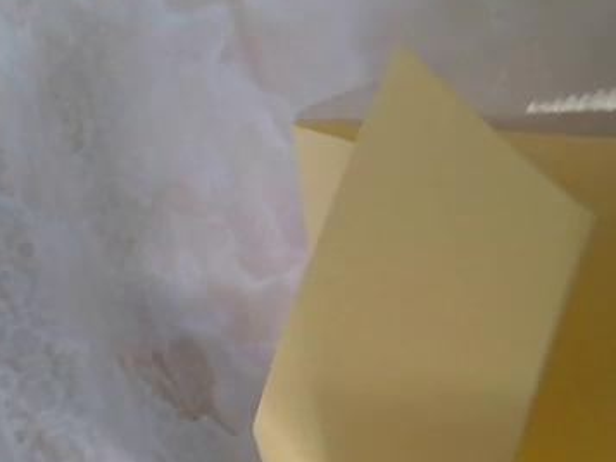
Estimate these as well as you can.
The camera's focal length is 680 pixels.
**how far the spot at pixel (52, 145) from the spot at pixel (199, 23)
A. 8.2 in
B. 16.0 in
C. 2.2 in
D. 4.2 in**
D

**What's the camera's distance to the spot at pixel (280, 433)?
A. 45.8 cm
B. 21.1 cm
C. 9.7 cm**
C

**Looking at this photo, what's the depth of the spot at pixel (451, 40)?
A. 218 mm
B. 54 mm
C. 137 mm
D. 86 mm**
D

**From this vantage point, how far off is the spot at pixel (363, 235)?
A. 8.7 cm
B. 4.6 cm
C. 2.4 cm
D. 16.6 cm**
A

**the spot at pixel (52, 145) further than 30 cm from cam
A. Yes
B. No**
B

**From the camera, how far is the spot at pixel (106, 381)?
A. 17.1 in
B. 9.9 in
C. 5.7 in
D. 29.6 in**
B

